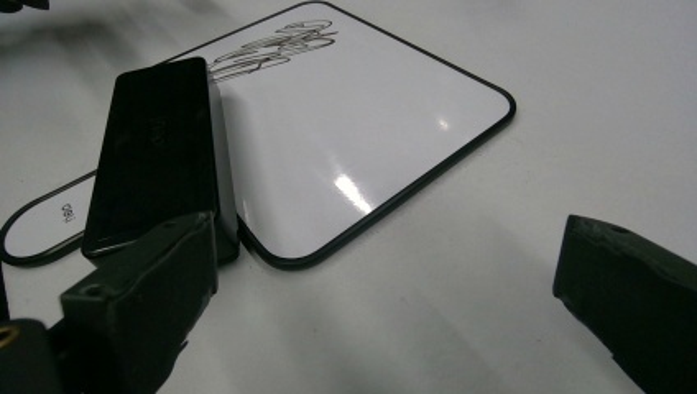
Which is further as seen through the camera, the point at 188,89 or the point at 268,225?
the point at 188,89

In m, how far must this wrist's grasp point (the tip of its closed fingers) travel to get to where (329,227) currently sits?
0.045

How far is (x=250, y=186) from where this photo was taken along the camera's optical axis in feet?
0.571

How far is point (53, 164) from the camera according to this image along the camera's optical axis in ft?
0.663

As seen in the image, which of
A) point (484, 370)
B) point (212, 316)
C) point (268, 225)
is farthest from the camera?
point (268, 225)

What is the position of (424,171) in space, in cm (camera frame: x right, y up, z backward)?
(3.7, 1.3, -16.9)

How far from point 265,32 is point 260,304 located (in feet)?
0.709

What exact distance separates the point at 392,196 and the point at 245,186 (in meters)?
0.071

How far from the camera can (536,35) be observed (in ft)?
0.782

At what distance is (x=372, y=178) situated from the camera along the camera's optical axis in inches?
6.66

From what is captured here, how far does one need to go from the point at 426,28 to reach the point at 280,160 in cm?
15.5

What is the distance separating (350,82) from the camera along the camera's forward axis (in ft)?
0.717

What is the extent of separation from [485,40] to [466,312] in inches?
7.54

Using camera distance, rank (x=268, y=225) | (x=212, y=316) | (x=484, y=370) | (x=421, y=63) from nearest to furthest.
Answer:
(x=484, y=370) → (x=212, y=316) → (x=268, y=225) → (x=421, y=63)

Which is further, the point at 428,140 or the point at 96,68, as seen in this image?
the point at 96,68

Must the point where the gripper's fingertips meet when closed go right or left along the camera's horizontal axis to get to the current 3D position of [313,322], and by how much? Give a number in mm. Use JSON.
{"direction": "left", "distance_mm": 21}

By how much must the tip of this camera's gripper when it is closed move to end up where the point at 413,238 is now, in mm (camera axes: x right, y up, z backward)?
(19, -9, -37)

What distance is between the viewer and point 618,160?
0.166 m

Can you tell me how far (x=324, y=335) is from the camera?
0.128 meters

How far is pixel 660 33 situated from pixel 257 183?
268 mm

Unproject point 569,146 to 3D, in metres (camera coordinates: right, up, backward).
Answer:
(0.109, 0.025, -0.173)

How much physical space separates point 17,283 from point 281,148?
0.430ft

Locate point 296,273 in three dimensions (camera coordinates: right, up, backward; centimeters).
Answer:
(-2.0, -3.0, -14.4)

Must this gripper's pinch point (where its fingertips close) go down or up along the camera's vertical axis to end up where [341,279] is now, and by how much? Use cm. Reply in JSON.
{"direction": "down", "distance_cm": 2.4}

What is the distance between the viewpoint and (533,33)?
0.240 metres

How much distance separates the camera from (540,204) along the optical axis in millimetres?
154

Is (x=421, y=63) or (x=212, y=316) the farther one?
(x=421, y=63)
